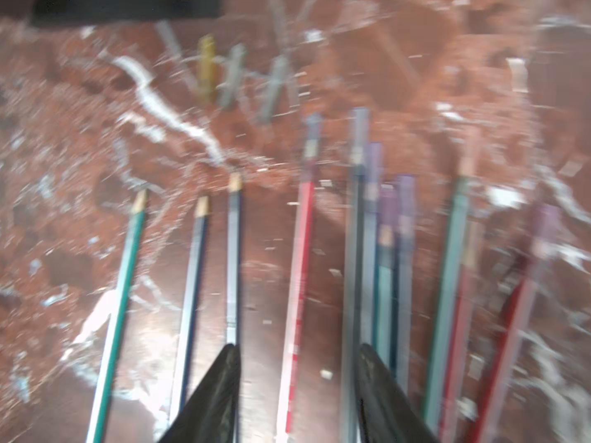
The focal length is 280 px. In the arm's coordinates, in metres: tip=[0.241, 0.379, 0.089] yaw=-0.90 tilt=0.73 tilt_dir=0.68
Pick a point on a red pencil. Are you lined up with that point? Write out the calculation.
Red pencil: at (507, 364)
Going straight down, the gripper lands at: (299, 321)
Offset right in the picture ≈ 0.123 m
Offset up in the picture ≈ -0.021 m
Picture right, in the arm's axes = (cos(yaw), sin(yaw)) = (cos(-0.90), sin(-0.90)) = (0.622, -0.783)
Picture up, in the arm's axes = (-sin(yaw), cos(yaw)) = (0.783, 0.622)
Move = offset right × picture right + offset up × picture up = 0.123 × (0.622, -0.783) + (-0.021) × (0.783, 0.622) = (0.060, -0.109) m
New position = tip + move = (0.241, 0.379) + (0.060, -0.109) = (0.301, 0.270) m
Length of the move = √(0.060² + (-0.109)²) = 0.124 m
Lined up (within 0.02 m)? 0.124 ≥ 0.02, so no
